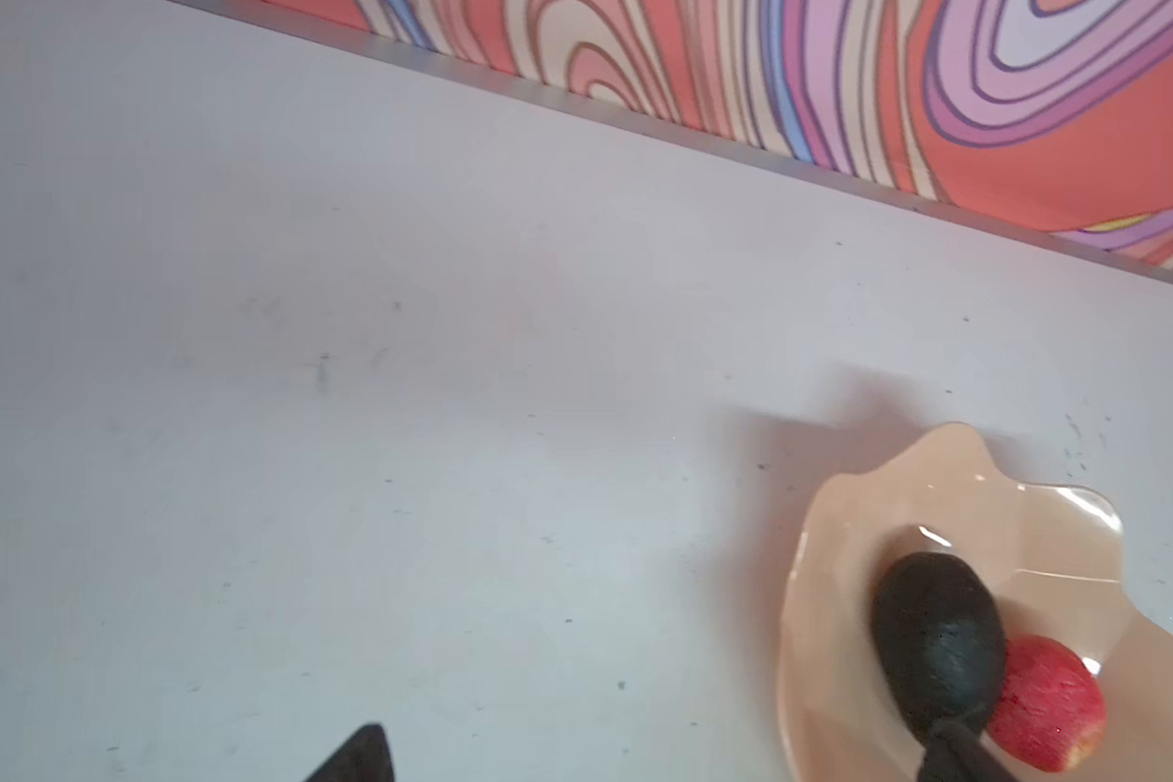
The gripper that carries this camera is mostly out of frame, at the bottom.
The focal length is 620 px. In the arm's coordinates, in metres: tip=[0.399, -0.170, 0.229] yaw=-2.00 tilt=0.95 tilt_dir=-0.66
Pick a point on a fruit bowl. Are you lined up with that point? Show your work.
Fruit bowl: at (1039, 540)
Spot straight below the gripper: (498, 749)
Offset right in the picture ≈ 0.290 m
Offset up in the picture ≈ 0.097 m
Picture right, in the arm's axes = (cos(yaw), sin(yaw)) = (cos(-2.00), sin(-2.00)) = (-0.416, -0.909)
Picture up, in the arm's axes = (-sin(yaw), cos(yaw)) = (0.909, -0.416)
Move = offset right · picture right + offset up · picture up = 0.290 · (-0.416, -0.909) + 0.097 · (0.909, -0.416) = (-0.032, -0.304) m
Goal = tip + move = (0.399, -0.170) + (-0.032, -0.304) = (0.367, -0.474) m
Length of the move = √((-0.032)² + (-0.304)²) = 0.306 m
Lined up (within 0.02 m)? 0.306 ≥ 0.02, so no
